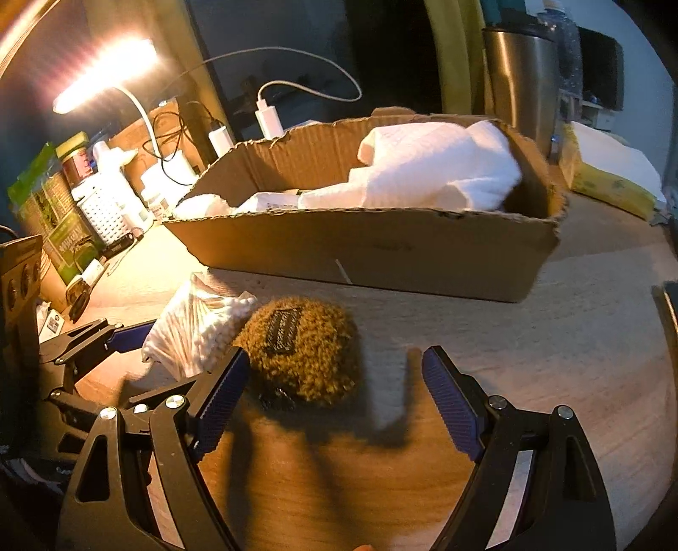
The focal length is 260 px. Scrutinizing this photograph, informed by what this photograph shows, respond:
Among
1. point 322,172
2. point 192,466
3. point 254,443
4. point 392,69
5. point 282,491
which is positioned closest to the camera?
point 192,466

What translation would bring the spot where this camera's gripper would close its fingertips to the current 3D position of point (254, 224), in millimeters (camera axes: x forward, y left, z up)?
(5, 45, 65)

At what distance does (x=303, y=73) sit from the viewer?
47.6 cm

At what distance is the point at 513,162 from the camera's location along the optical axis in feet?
0.348

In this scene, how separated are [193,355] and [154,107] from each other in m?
0.545

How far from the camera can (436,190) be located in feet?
0.327

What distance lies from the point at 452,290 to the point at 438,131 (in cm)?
8.6

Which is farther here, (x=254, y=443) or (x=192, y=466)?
(x=254, y=443)

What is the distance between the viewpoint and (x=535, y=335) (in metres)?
0.110

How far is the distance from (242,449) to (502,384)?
0.454 ft

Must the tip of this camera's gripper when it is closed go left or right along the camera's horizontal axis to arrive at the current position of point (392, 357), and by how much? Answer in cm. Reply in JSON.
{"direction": "right", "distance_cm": 2.9}

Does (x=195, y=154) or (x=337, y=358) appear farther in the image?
(x=195, y=154)

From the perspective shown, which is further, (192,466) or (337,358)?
(337,358)

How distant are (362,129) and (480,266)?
5.97 inches

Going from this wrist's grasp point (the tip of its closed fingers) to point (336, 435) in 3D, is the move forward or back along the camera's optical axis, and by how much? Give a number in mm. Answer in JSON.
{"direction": "back", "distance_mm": 20}

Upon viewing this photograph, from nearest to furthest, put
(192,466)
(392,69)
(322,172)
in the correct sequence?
(192,466)
(322,172)
(392,69)

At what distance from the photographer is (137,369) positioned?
0.163 metres

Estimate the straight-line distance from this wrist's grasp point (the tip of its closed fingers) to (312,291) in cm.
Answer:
5.5

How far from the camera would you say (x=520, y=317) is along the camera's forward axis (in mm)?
120

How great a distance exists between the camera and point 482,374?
0.109 m

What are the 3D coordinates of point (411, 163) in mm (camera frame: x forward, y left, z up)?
(100, -32, 48)

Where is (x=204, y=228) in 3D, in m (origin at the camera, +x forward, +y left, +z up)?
(0.156, 0.087, 0.032)

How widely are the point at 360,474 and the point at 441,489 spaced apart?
0.125 feet

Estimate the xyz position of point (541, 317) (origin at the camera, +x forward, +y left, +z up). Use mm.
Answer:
(115, -119, -23)

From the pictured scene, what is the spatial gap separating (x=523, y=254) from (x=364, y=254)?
79mm

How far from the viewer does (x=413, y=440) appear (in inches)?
3.89

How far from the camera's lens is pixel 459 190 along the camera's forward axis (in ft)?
0.298
